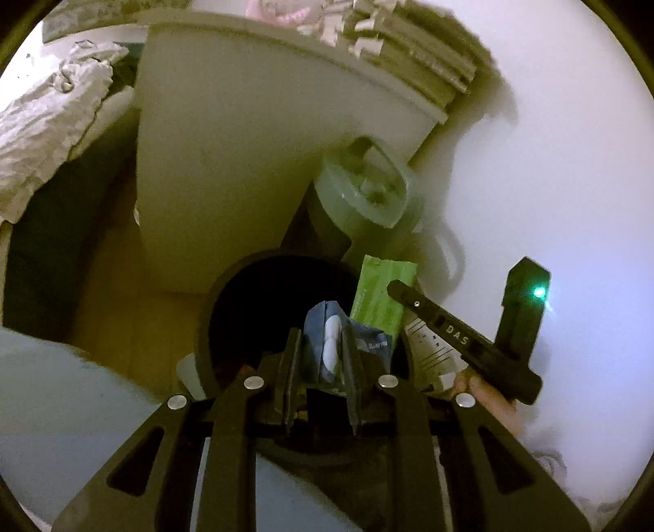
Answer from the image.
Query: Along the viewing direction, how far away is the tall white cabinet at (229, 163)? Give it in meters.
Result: About 0.416 meters.
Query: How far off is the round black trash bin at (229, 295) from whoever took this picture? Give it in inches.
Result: It's about 11.0 inches away.
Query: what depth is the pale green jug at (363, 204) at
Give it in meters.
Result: Estimated at 0.351 meters.
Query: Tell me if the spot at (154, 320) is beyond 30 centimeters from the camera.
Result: Yes.
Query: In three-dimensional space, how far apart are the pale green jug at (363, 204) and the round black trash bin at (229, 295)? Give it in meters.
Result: The distance is about 0.221 meters.
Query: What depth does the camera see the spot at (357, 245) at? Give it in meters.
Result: Its depth is about 0.374 meters.
